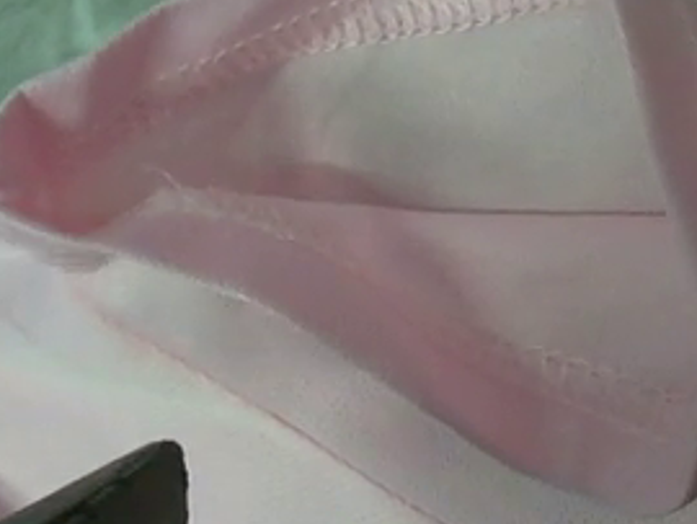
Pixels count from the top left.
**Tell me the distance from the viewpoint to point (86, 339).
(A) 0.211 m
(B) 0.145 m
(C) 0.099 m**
A

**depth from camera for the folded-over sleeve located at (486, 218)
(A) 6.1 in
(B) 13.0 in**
A

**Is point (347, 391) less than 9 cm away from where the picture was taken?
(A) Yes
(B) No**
B

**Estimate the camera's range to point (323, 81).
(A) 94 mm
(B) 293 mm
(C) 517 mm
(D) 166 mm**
D

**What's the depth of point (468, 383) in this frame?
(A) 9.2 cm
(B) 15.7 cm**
B

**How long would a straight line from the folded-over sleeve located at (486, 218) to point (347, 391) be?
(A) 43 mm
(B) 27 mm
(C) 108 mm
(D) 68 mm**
A

